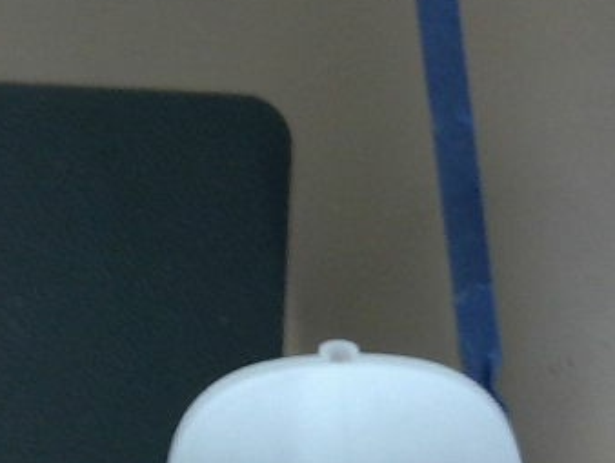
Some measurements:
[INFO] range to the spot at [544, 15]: 20.6 centimetres
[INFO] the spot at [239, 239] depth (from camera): 20.2 centimetres
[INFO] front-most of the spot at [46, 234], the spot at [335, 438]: The spot at [335, 438]
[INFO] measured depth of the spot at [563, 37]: 20.7 centimetres
